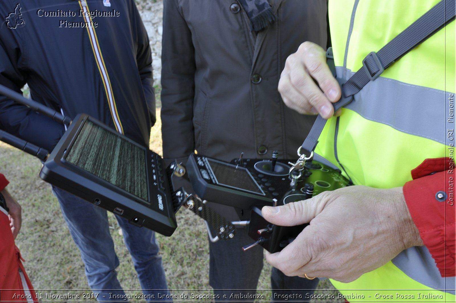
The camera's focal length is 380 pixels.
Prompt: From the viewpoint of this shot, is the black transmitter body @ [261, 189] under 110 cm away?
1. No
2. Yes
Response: 2. Yes

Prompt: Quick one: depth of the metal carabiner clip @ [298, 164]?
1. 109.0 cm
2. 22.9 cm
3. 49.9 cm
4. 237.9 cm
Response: 3. 49.9 cm

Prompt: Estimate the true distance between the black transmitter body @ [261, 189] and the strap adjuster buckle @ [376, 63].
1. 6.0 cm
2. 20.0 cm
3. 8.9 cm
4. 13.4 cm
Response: 2. 20.0 cm

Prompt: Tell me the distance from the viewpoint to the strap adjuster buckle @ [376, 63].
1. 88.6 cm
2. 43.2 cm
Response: 2. 43.2 cm

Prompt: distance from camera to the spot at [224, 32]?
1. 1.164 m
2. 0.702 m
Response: 2. 0.702 m

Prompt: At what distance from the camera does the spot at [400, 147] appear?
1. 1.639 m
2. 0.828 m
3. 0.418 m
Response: 3. 0.418 m

